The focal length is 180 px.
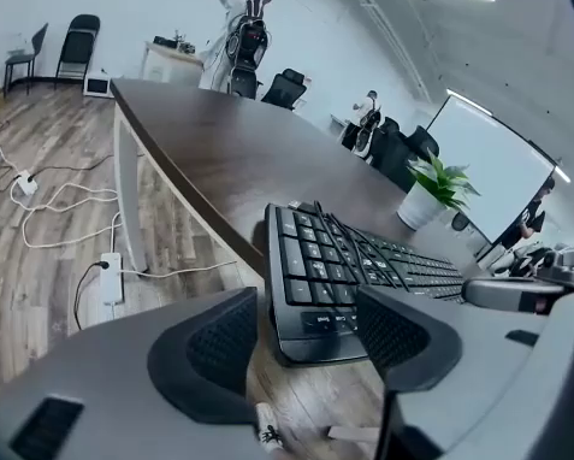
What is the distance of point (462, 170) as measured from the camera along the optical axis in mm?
308

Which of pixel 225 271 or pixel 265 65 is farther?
pixel 265 65

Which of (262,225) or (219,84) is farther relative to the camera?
(219,84)

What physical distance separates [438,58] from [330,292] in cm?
588.9

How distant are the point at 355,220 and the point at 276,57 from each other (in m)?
3.249

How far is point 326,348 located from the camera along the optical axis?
98 mm

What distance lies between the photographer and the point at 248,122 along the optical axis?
382 millimetres

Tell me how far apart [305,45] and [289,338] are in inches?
142.97

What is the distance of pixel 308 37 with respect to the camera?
1973mm

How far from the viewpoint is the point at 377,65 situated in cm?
271.0

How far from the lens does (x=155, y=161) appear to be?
19.3 cm

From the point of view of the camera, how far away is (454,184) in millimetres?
301

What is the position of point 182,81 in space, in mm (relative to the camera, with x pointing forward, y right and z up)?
(1197, -979, 1265)

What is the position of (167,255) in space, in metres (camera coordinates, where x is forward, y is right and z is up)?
(0.843, -0.587, -0.141)

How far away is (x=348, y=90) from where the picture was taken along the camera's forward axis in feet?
9.889

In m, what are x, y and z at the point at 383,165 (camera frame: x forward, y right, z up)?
(1.084, 0.655, 0.429)

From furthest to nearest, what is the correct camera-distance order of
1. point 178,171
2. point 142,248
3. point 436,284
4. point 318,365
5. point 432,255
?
point 142,248, point 432,255, point 436,284, point 178,171, point 318,365

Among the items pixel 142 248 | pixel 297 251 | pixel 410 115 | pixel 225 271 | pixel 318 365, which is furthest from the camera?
pixel 410 115

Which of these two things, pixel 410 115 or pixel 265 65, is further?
pixel 410 115

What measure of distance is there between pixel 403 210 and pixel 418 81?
5.162 metres

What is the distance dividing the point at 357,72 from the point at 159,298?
4515 millimetres

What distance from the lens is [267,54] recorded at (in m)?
2.038

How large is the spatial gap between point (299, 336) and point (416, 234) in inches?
17.20
